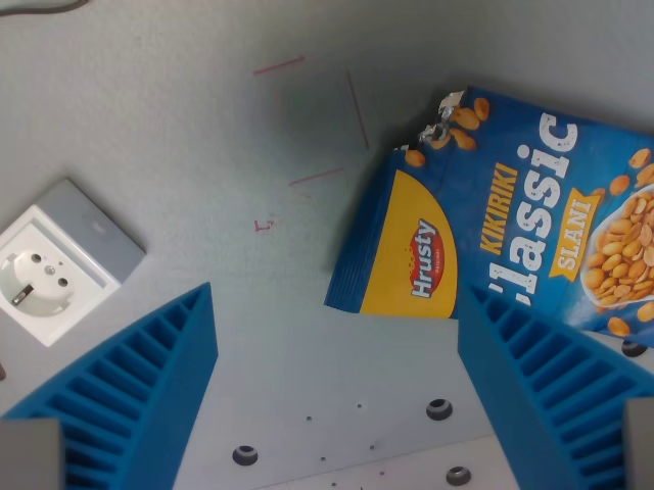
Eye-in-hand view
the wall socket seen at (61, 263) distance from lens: 33.7 cm.
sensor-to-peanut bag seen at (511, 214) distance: 34.9 cm.
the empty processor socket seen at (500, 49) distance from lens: Not in view.
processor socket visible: N.
